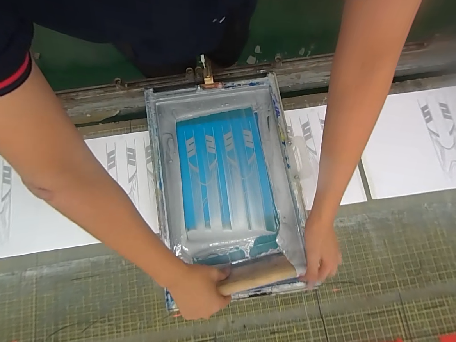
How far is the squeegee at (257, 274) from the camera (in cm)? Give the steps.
Edge pixels: (217, 287), (294, 266)
Real span ≈ 18.8 cm
Span in the image = √((294 - 217)² + (287 - 266)²) = 80 px
Focal length ≈ 220 px
Distance from the camera = focal length · real span / span in the image = 220 · 18.8 / 80 = 51.7 cm
